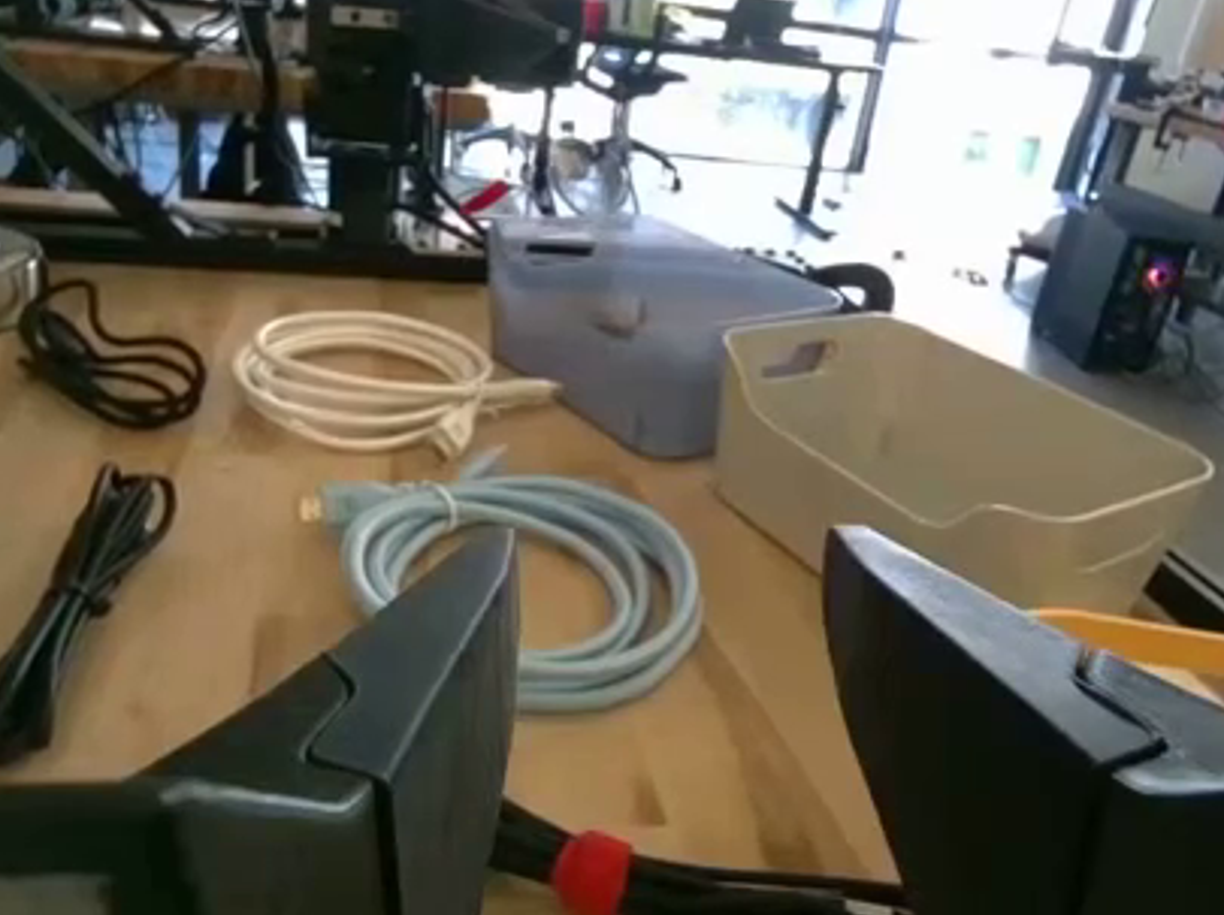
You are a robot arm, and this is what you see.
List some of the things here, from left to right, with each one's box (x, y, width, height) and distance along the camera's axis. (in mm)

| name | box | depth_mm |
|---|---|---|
| bundled black cable | [18, 281, 188, 148] | 509 |
| coiled white cable | [236, 311, 323, 148] | 515 |
| coiled light blue cable | [305, 453, 396, 260] | 401 |
| gray plastic bin | [490, 217, 350, 242] | 609 |
| beige plastic bin | [716, 314, 496, 299] | 486 |
| black computer tower | [1034, 205, 157, 166] | 3228 |

